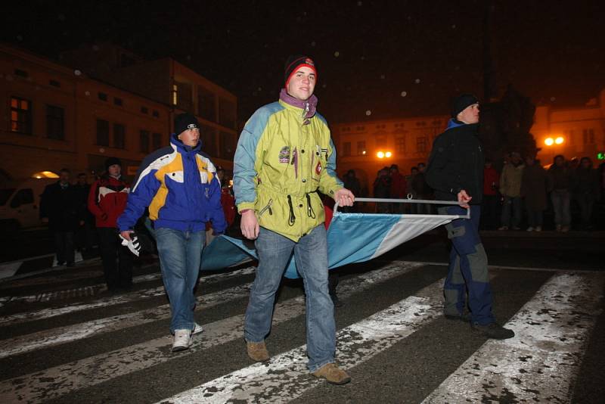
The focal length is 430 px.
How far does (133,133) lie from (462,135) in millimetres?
32201

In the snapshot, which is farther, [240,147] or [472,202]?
[472,202]

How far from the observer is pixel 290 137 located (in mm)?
3076

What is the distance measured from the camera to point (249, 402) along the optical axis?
107 inches

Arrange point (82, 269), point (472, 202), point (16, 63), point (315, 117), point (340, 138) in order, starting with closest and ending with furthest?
1. point (315, 117)
2. point (472, 202)
3. point (82, 269)
4. point (16, 63)
5. point (340, 138)

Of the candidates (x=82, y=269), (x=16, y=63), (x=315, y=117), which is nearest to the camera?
(x=315, y=117)

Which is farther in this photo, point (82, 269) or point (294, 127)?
point (82, 269)

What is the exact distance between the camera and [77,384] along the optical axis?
308 centimetres

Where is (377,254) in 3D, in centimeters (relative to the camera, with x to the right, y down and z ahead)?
(74, 52, 426)

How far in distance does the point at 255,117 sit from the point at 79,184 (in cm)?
836

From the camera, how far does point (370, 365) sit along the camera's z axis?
326 centimetres

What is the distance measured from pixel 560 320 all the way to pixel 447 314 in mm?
1057

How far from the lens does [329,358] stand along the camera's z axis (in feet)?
10.0

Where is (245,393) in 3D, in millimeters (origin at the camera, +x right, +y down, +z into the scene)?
(-376, 1262, 2836)

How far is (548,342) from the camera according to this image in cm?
362

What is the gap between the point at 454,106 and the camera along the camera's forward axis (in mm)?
4254

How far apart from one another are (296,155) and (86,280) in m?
5.61

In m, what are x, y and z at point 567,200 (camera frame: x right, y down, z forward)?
(7.29, -0.05, 11.84)

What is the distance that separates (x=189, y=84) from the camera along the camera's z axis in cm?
4091

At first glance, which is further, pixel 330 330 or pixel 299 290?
pixel 299 290

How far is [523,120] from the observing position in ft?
57.1

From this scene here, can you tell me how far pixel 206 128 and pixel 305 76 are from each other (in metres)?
41.6

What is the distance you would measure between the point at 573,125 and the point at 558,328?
70.6 m
